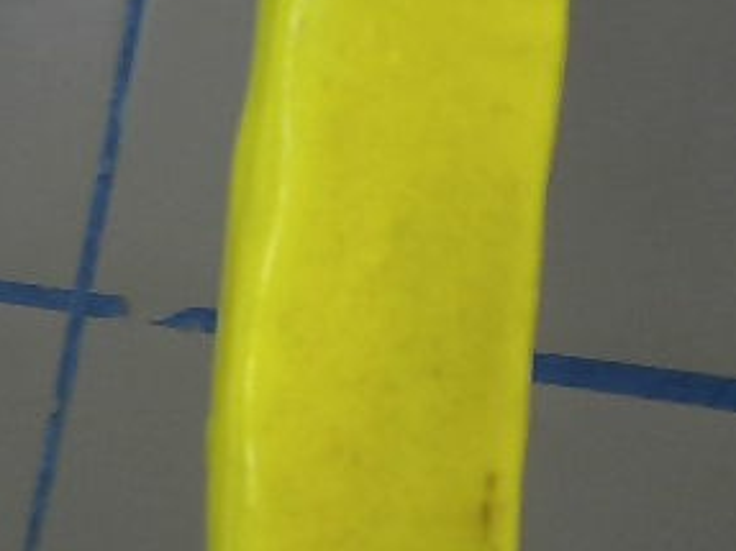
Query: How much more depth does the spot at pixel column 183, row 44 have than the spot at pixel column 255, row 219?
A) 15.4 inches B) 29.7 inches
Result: A)
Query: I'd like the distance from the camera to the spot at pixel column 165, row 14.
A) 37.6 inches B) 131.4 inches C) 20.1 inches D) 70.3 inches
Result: C)
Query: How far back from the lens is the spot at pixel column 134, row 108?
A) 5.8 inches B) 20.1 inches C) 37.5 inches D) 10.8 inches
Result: B)
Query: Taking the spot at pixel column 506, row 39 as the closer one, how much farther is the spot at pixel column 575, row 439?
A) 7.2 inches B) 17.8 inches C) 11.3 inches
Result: C)
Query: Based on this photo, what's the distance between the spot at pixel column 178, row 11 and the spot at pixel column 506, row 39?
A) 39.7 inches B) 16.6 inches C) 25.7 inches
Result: B)
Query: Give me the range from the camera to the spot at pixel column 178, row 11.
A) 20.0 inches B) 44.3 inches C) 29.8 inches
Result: A)
